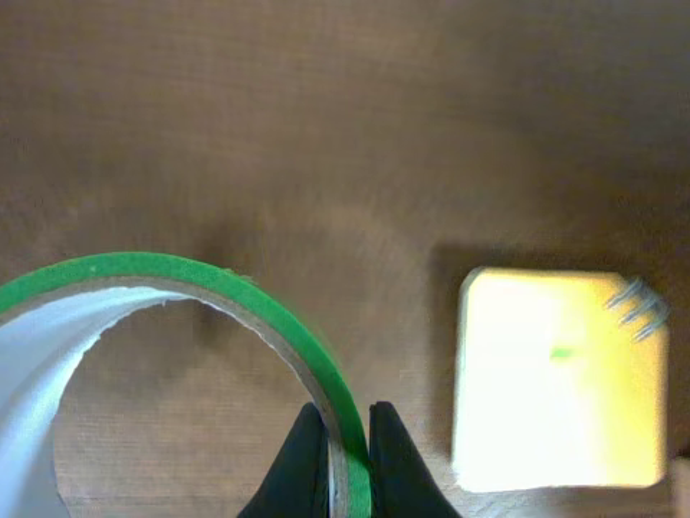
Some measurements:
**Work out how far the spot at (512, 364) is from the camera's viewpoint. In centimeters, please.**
~17.4 centimeters.

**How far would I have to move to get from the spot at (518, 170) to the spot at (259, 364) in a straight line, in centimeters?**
~13.0 centimeters.

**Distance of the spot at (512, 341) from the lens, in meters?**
~0.174 meters.

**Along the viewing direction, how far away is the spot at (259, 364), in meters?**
~0.178 meters.

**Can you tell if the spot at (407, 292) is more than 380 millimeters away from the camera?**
Nope.

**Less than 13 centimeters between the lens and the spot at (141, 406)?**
Nope.

